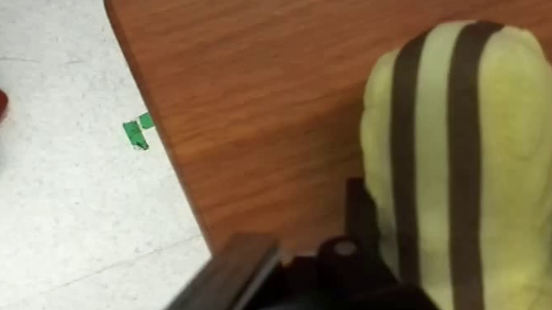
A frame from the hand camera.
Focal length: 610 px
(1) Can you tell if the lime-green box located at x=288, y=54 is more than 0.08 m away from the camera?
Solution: not in view
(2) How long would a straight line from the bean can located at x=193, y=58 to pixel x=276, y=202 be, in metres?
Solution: not in this picture
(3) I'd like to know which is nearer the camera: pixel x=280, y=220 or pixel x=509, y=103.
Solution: pixel x=509, y=103
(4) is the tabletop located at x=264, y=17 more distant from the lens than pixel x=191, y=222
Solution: no
